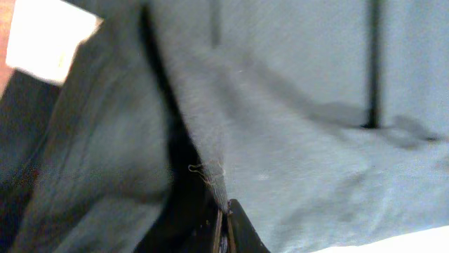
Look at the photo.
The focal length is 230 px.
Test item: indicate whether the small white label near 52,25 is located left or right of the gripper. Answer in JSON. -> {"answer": "left"}
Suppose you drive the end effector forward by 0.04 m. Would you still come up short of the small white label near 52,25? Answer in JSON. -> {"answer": false}
